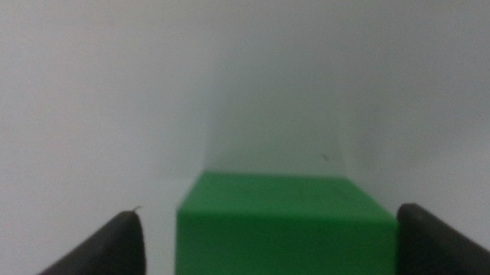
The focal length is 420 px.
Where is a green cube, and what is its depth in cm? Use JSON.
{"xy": [286, 238], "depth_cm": 10.3}
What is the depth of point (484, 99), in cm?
14.8
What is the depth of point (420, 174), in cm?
14.9
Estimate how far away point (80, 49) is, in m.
0.146
